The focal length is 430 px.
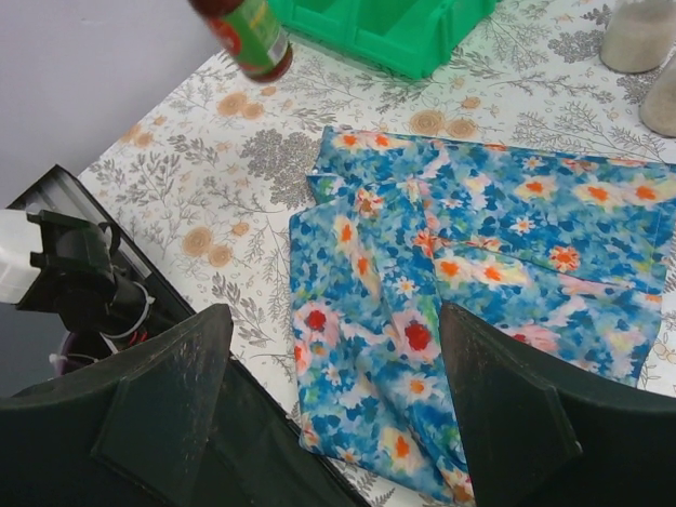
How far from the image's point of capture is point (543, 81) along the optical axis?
1.569ft

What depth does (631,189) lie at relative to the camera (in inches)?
15.22

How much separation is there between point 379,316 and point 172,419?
11.49 inches

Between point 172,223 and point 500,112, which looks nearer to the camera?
point 500,112

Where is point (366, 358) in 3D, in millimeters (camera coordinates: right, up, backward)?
(23, -86, -348)

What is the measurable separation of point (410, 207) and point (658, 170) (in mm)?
224

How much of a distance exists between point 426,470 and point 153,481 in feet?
0.870

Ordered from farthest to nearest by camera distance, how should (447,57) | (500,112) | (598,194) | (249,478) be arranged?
(447,57) > (500,112) > (598,194) > (249,478)

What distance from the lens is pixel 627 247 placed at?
1.211ft

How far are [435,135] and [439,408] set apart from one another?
11.96 inches

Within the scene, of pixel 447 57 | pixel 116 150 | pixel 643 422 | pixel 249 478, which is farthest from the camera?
pixel 116 150

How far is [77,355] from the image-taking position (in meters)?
0.478

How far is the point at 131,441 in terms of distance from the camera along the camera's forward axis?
0.078 m

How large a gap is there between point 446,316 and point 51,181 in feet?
2.244

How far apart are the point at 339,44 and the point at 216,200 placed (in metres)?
0.258

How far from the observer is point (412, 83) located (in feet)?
1.733

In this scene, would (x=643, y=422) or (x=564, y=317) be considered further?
(x=564, y=317)

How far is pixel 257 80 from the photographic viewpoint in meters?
0.392

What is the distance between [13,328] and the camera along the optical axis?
52.3cm

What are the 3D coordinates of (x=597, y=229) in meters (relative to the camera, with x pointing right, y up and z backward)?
(0.235, 0.021, -0.381)

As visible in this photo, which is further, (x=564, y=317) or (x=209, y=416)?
(x=564, y=317)

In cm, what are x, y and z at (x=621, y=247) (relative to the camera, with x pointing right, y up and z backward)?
(24.9, 0.6, -37.0)

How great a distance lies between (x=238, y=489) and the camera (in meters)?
0.365
